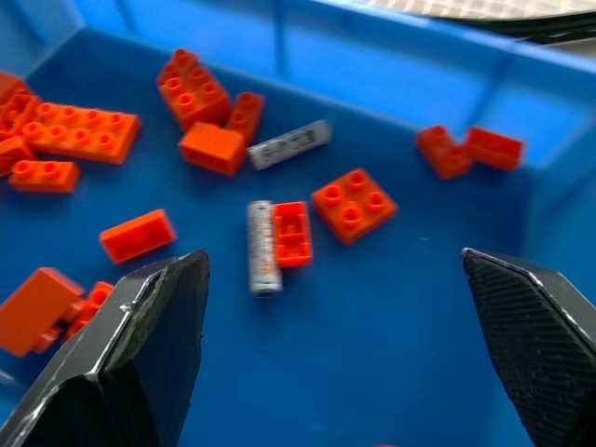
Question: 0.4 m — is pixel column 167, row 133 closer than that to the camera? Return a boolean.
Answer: true

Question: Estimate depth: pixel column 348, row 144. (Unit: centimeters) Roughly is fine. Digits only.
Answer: 21

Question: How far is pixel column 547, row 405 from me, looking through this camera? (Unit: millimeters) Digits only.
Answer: 65

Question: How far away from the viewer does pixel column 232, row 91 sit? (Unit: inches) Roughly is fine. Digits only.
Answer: 9

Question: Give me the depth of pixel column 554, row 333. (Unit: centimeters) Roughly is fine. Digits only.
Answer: 6

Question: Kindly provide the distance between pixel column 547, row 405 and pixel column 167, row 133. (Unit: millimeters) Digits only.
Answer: 216

